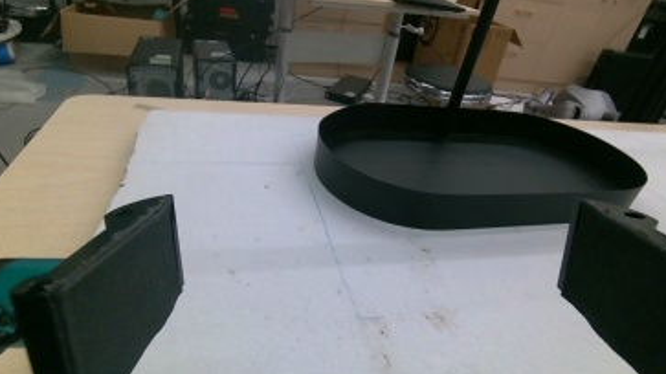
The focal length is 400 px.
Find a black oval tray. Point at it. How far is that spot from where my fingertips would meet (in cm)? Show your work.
Where the fingertips would meet: pixel (364, 217), depth ≈ 11.4 cm
Black oval tray: pixel (433, 167), depth ≈ 36.1 cm
Ahead = object depth − fingertip depth = 36.1 − 11.4 = 24.7 cm
Right of the fingertips ≈ 8.4 cm
Down from the fingertips ≈ -2.8 cm
Distance = √(ahead² + right² + down²) = √(24.7² + 8.4² + (-2.8)²) = 26.2 cm
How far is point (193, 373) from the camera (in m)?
0.170
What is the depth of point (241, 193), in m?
0.290
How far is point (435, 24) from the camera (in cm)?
251.6
